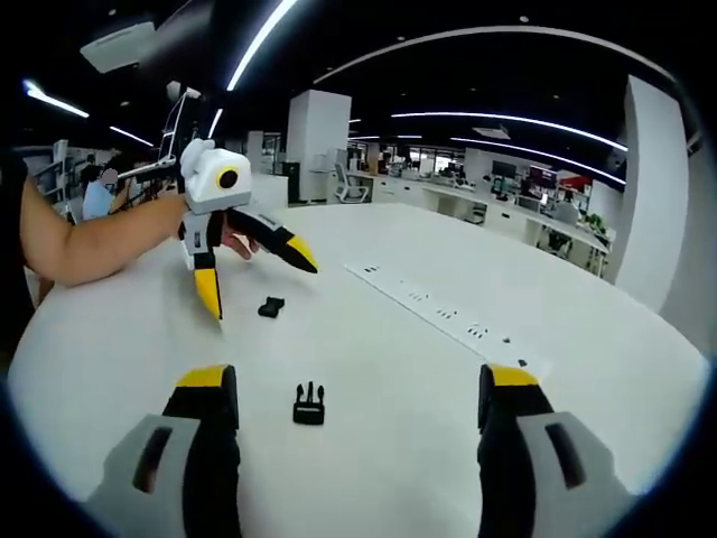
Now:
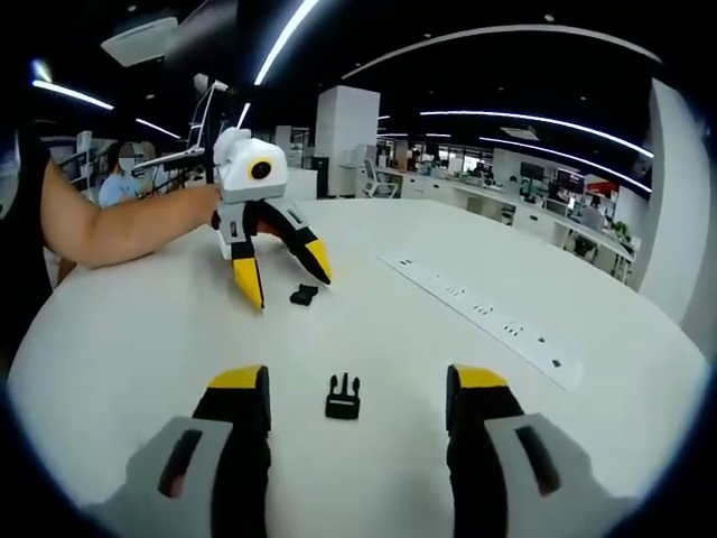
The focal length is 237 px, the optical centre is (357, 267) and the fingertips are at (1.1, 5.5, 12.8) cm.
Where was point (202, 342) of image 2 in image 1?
[174, 356]
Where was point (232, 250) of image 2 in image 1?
[195, 261]
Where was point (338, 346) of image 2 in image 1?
[304, 356]
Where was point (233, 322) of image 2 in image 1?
[202, 336]
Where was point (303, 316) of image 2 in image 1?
[270, 328]
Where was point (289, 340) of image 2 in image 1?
[258, 351]
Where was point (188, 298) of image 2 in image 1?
[159, 313]
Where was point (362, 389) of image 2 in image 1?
[327, 397]
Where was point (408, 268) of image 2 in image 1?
[372, 275]
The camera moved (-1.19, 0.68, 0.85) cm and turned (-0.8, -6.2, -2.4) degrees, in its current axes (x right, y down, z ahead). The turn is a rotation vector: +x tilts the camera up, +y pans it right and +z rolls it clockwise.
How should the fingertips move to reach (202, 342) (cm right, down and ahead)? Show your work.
In image 1: (174, 356)
Lens distortion: too large to triangulate
Depth ≈ 15.6 cm
Right of the camera ≈ -12.7 cm
Down from the camera ≈ 6.1 cm
From the fingertips = (right, down, depth) - fingertips = (-12.7, 6.1, 15.6) - (1.1, 5.5, 12.8) = (-13.8, 0.6, 2.8) cm
Would the fingertips close on that exact spot? no
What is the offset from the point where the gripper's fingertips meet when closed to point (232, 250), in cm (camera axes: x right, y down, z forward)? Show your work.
In image 1: (195, 261)
Lens distortion: too large to triangulate
Depth ≈ 20.7 cm
Right of the camera ≈ -12.2 cm
Down from the camera ≈ -1.7 cm
From the fingertips = (right, down, depth) - fingertips = (-12.2, -1.7, 20.7) - (1.1, 5.5, 12.8) = (-13.3, -7.2, 7.9) cm
Would the fingertips close on that exact spot? no
